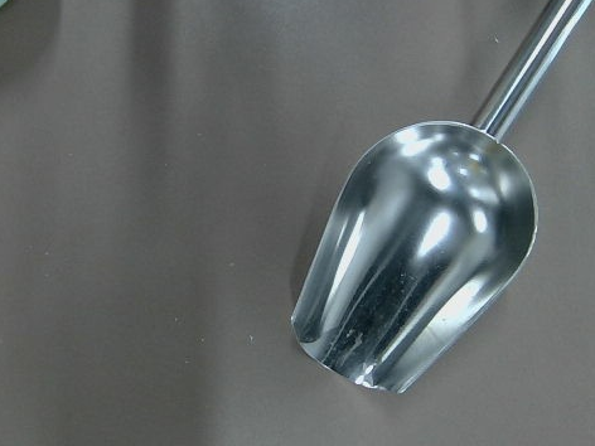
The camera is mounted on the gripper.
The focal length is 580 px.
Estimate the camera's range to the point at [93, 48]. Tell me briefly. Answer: Close to 33.3 cm.
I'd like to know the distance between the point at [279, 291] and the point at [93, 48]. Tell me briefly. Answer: 17.9 cm or so.
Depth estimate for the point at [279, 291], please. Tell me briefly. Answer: The depth is 33.0 cm.
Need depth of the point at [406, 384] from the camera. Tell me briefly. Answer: I'd say 31.2 cm.
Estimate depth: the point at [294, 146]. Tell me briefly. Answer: Looks like 33.6 cm.
